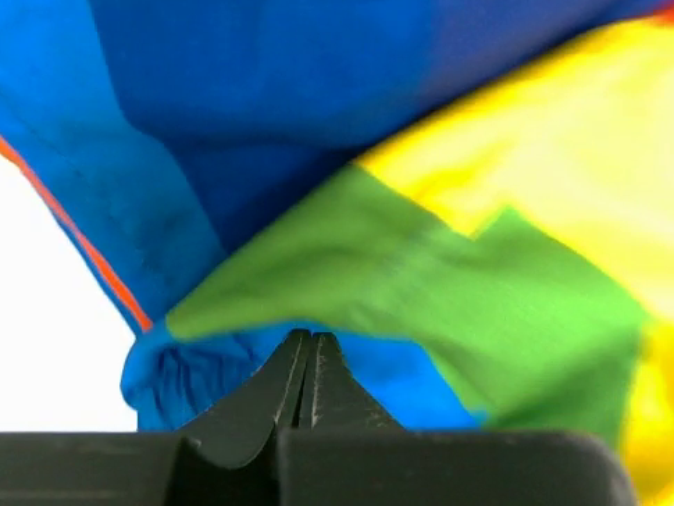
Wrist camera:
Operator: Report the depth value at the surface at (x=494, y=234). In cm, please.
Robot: 14.1 cm
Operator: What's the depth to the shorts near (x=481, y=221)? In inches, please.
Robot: 5.5 in
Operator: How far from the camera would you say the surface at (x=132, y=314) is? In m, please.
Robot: 0.174 m
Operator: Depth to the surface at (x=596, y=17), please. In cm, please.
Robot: 14.0 cm
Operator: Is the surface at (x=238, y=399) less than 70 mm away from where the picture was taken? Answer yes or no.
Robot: no
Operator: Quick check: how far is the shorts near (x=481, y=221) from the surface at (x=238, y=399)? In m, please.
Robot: 0.078 m
